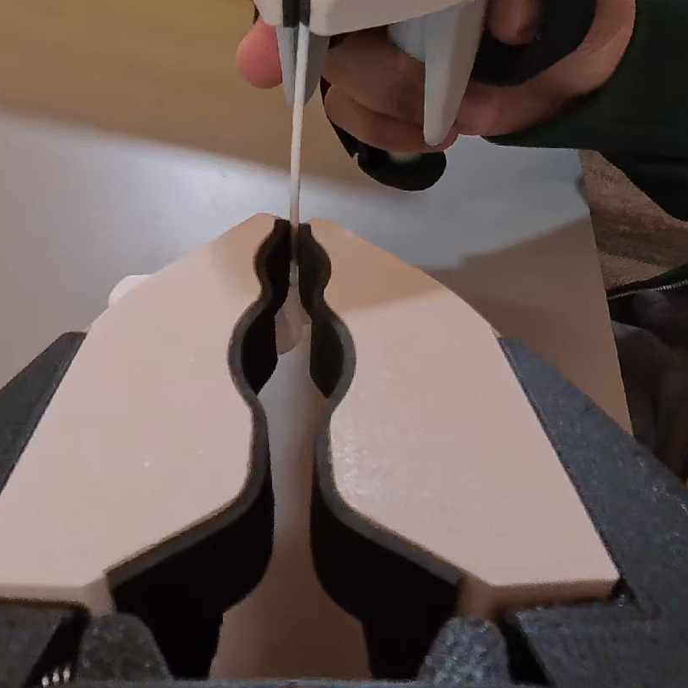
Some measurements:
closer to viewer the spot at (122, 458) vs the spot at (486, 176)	the spot at (122, 458)
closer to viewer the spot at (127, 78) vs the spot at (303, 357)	the spot at (303, 357)
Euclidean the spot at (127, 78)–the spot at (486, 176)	170 mm
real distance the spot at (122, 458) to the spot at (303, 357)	153 mm
